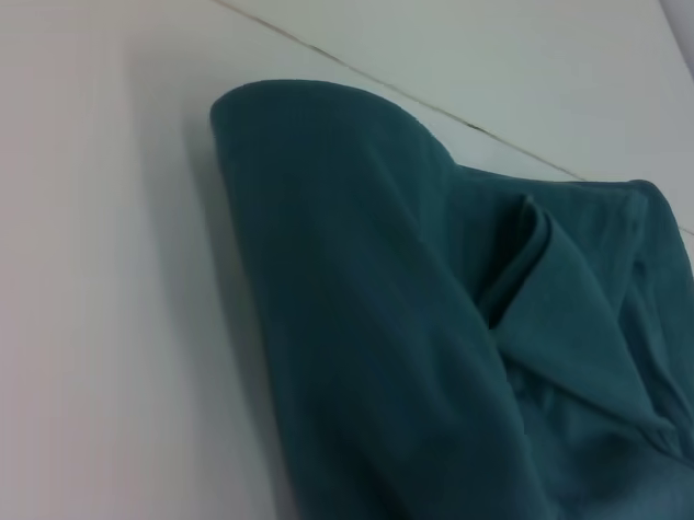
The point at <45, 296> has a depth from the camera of 0.179 m.
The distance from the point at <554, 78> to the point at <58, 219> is 0.399 m.
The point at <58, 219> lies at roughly 0.191 m from the camera.
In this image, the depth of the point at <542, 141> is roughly 0.431 m.
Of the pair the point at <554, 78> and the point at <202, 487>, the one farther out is the point at <554, 78>.
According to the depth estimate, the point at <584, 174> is 0.454 m from the camera.
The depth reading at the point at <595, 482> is 0.302 m.
